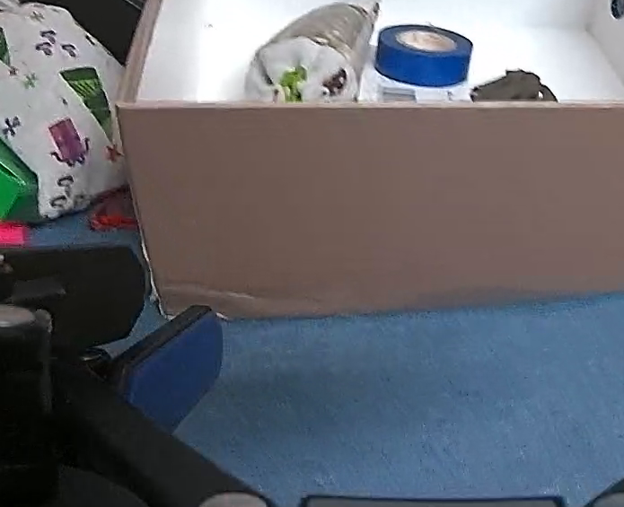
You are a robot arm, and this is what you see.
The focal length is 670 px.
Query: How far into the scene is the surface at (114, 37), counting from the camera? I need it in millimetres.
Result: That's 337 millimetres.
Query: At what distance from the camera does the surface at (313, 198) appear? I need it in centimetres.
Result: I'd estimate 23.4 centimetres.
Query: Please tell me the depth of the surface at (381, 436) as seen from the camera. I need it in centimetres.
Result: It's about 23.3 centimetres away.
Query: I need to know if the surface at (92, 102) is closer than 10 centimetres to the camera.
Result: no
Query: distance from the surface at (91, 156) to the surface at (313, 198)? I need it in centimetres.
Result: Roughly 12.3 centimetres in a straight line.
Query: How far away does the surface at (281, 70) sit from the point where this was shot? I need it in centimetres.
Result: That's 31.5 centimetres.
